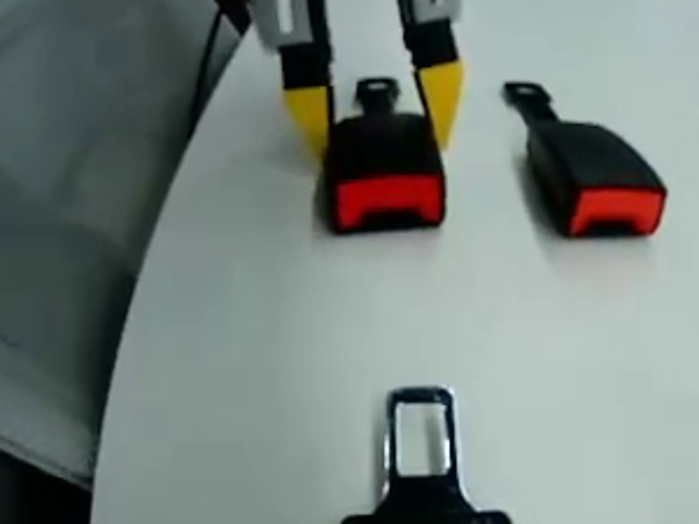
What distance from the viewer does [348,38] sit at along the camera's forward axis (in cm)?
41.2

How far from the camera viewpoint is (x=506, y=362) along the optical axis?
0.546ft

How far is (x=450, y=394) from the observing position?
0.148 metres

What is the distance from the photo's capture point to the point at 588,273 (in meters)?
0.192

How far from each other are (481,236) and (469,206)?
0.022 m

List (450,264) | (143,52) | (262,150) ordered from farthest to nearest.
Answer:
(143,52)
(262,150)
(450,264)

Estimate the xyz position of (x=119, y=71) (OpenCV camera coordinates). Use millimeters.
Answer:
(-164, -144, 307)

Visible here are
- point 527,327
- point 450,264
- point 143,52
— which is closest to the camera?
point 527,327

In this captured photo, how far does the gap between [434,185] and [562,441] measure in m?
0.113

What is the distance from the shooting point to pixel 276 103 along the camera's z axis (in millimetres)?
328

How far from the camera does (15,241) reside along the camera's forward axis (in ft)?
0.620

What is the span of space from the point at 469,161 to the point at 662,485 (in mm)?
184

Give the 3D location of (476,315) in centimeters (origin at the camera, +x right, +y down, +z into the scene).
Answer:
(4.8, 2.0, 18.2)

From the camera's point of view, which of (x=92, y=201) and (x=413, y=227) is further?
(x=92, y=201)

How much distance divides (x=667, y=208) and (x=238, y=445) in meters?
0.233

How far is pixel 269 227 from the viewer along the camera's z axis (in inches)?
9.18

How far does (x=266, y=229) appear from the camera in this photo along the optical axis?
9.15 inches

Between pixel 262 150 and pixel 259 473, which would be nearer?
pixel 259 473

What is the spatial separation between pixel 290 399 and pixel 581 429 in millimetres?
102

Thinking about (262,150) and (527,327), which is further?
(262,150)

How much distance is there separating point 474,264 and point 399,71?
0.675ft

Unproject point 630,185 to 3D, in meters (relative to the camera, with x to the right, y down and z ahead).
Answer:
(0.116, -0.038, 0.183)

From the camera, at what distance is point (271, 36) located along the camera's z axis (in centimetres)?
21.3
